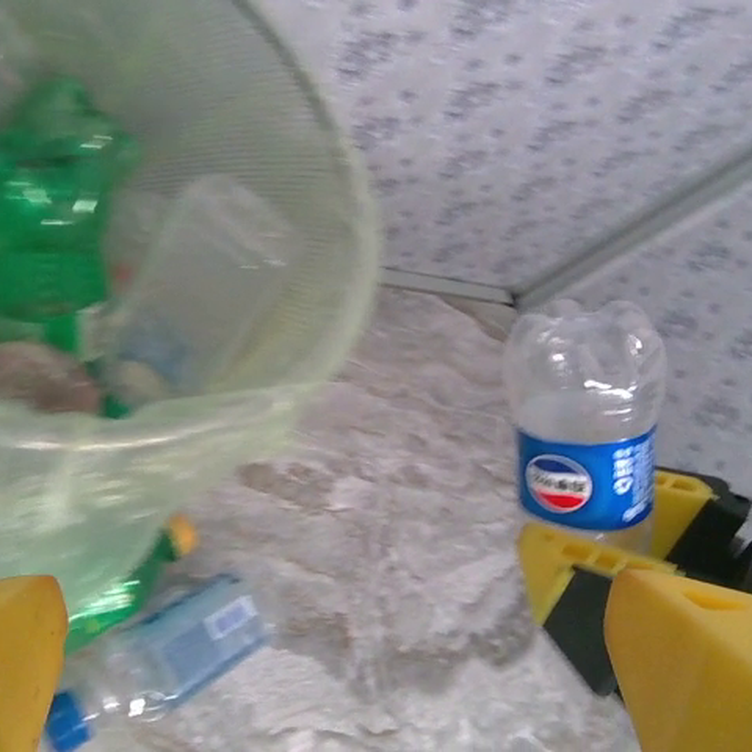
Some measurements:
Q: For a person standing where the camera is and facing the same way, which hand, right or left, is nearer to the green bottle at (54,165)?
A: Left.
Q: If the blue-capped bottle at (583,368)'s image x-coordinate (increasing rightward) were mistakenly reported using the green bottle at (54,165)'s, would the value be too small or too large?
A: Too small.
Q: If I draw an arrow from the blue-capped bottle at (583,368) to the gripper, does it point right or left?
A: Left.
